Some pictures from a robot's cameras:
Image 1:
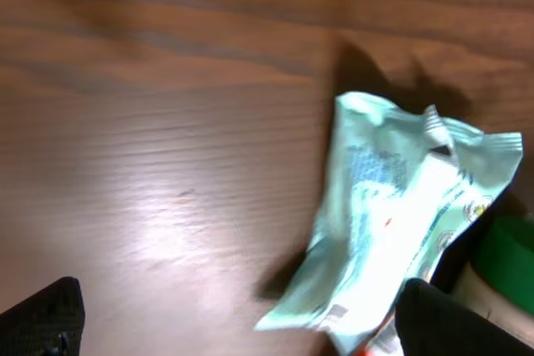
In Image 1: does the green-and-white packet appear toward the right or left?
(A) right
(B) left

A

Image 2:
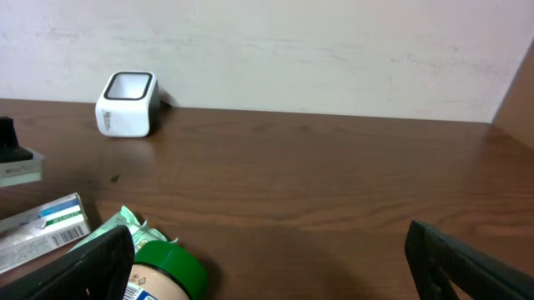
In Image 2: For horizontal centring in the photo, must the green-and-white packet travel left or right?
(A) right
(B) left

A

